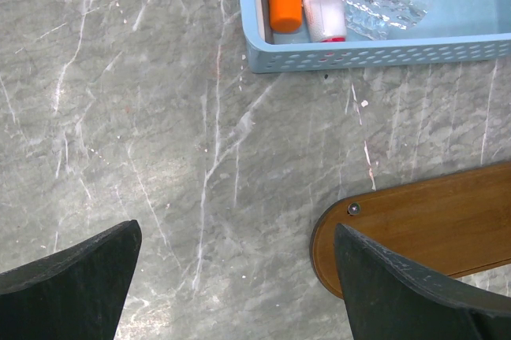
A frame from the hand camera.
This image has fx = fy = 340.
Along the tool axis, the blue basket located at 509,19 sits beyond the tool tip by 27.3 cm.
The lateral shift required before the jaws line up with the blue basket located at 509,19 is 26.7 cm to the right.
